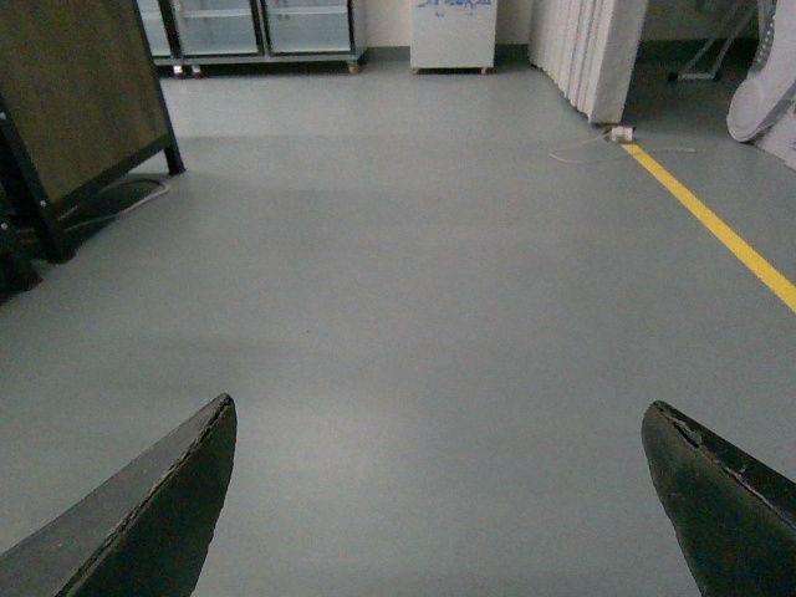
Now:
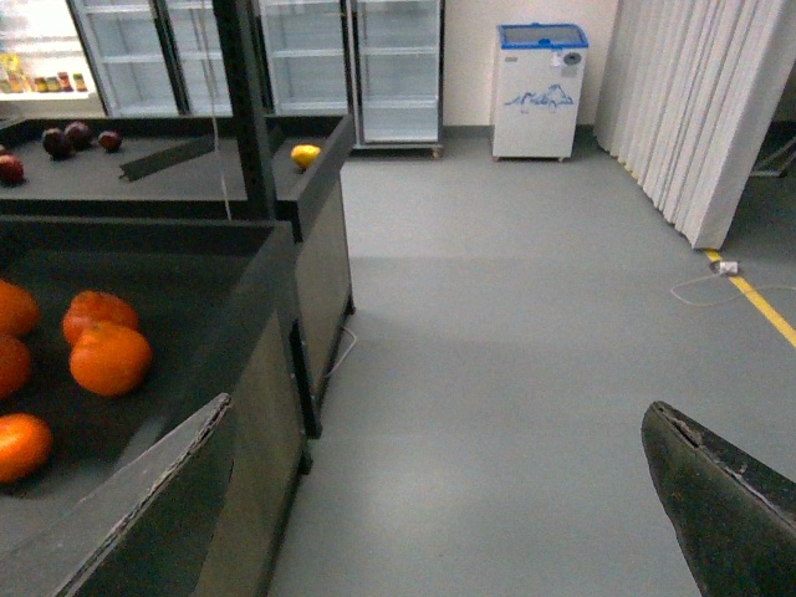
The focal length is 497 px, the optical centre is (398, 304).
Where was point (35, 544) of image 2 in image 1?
on the gripper
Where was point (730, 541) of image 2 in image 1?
on the gripper
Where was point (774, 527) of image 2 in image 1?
on the gripper
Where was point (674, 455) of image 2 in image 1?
on the gripper
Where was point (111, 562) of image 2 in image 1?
on the gripper
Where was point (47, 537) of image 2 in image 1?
on the gripper
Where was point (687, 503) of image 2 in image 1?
on the gripper
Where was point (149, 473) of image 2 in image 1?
on the gripper
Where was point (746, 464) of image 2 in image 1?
on the gripper
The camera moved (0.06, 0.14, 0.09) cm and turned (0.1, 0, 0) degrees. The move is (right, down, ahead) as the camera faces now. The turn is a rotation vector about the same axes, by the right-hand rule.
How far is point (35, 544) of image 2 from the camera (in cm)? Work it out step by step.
Match in image 1: it moves with the camera, so can't triangulate
Estimated depth ≈ 6.1 cm
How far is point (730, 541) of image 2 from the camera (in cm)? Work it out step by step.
Match in image 1: it moves with the camera, so can't triangulate
Estimated depth ≈ 7.7 cm
